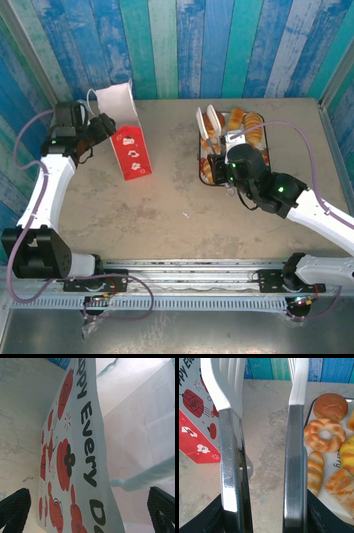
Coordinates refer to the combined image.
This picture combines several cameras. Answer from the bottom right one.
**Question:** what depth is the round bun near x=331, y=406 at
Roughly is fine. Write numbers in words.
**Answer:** forty-one centimetres

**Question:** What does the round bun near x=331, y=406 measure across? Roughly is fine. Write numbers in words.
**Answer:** nine centimetres

